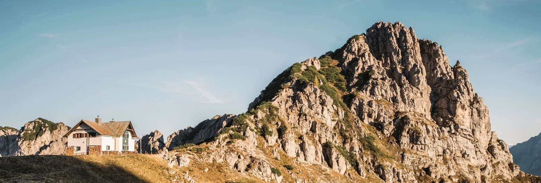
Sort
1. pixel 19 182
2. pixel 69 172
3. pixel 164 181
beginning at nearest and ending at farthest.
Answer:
pixel 19 182
pixel 69 172
pixel 164 181

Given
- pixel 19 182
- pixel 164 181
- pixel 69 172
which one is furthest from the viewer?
pixel 164 181

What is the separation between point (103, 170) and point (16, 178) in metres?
15.2

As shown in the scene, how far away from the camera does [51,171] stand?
200 feet

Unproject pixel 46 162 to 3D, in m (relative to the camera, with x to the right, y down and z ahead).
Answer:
(-31.07, 9.81, 63.53)

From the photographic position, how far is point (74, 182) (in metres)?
59.6

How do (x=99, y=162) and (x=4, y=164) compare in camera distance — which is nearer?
(x=4, y=164)

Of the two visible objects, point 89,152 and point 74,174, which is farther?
point 89,152

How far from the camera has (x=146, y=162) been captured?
3115 inches

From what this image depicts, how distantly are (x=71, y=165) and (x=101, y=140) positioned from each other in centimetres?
1393

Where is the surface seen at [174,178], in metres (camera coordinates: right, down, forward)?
(-16.61, 14.92, 78.88)

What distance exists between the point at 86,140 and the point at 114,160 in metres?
9.56

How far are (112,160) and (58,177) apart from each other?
44.8 ft

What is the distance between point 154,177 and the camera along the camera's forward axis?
7538 cm

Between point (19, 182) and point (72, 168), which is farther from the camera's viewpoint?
point (72, 168)

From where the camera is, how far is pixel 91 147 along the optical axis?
7875 cm

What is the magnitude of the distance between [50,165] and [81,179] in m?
4.97

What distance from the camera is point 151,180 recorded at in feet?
242

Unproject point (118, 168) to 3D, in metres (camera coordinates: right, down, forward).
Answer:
(-23.66, 12.03, 71.31)

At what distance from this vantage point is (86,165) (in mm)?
67312

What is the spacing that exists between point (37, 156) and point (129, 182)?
13.1 m

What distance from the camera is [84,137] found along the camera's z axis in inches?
3135

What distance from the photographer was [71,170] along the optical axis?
209 ft
